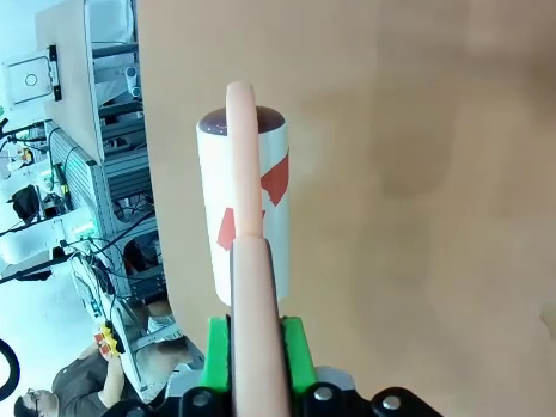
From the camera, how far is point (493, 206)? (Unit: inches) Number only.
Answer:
9.1
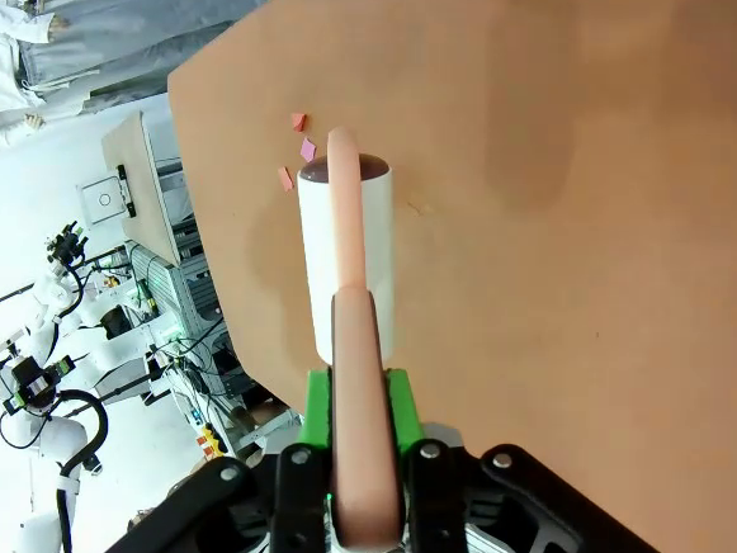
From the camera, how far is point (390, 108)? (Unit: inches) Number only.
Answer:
13.8
